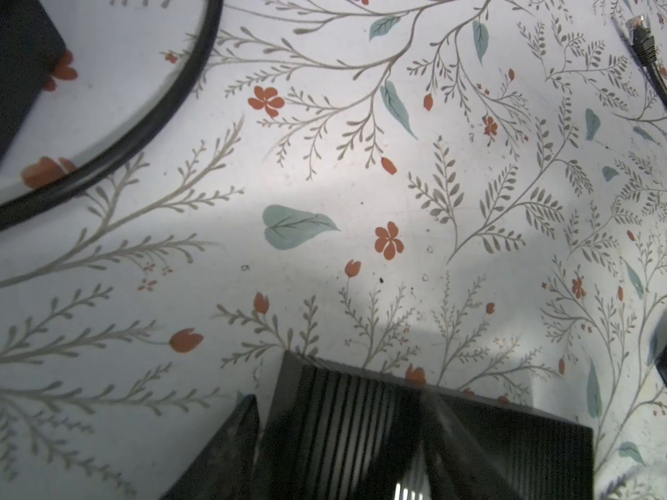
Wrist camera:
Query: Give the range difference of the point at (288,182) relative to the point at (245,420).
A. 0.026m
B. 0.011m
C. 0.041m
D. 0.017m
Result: C. 0.041m
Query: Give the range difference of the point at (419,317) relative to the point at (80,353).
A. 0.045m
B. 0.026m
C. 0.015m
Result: A. 0.045m
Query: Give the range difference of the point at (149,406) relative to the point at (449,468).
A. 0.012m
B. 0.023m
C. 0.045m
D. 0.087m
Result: B. 0.023m
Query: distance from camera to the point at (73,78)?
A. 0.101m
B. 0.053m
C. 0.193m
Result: A. 0.101m
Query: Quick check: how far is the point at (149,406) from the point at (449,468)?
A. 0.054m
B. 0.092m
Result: B. 0.092m
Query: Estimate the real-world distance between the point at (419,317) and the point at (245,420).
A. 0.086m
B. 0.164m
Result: A. 0.086m
